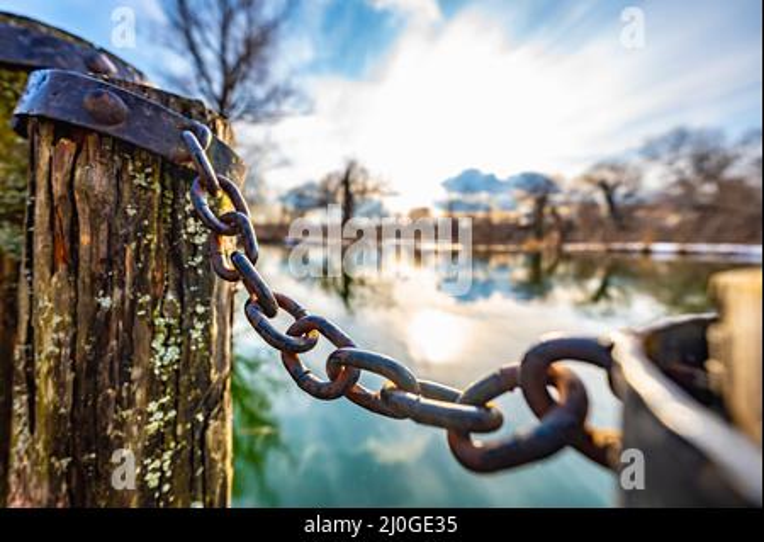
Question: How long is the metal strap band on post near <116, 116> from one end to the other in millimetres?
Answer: Tip to tip, the metal strap band on post near <116, 116> measures about 177 millimetres.

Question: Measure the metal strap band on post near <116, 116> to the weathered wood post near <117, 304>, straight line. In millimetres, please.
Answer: distance from the metal strap band on post near <116, 116> to the weathered wood post near <117, 304> is roughly 149 millimetres

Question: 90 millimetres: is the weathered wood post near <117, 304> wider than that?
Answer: yes

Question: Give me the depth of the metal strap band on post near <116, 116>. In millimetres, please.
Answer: The z-distance from the camera to the metal strap band on post near <116, 116> is 347 millimetres.

